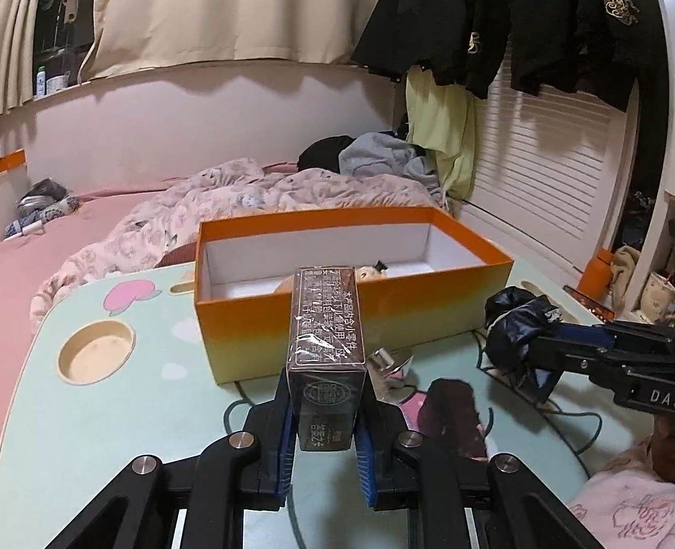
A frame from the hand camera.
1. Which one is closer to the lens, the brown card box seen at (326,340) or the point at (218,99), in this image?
the brown card box seen at (326,340)
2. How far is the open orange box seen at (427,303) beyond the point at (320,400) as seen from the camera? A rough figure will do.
14 cm
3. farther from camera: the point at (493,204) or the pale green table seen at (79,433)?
the point at (493,204)
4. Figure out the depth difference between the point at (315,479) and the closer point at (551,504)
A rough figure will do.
10 cm
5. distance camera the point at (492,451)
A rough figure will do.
16 cm
